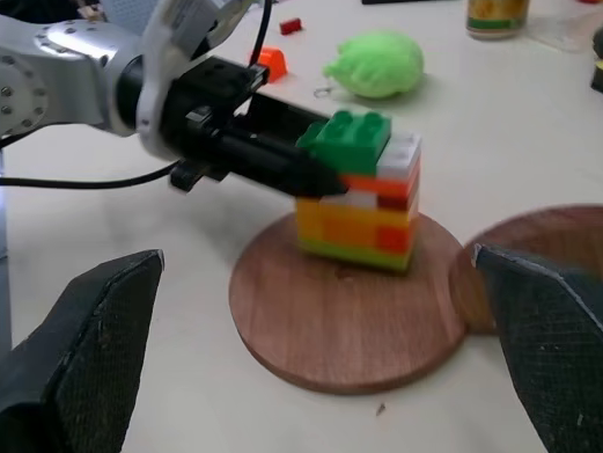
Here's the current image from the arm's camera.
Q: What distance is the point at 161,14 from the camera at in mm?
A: From where the picture was taken, the point at 161,14 is about 210 mm away.
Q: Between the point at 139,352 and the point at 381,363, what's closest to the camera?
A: Of the point at 139,352 and the point at 381,363, the one in front from the camera's view is the point at 139,352.
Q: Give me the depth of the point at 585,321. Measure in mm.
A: By my estimate, the point at 585,321 is 70 mm from the camera.
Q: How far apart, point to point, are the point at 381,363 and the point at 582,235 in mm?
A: Measured in 3D, the distance from the point at 381,363 to the point at 582,235 is 103 mm.
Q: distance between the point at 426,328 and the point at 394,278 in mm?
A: Taking depth into account, the point at 426,328 and the point at 394,278 are 36 mm apart.
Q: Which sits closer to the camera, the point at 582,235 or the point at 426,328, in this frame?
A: For the point at 582,235 versus the point at 426,328, closer to the camera is the point at 582,235.
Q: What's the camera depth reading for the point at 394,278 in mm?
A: Seen from the camera, the point at 394,278 lies at a depth of 262 mm.
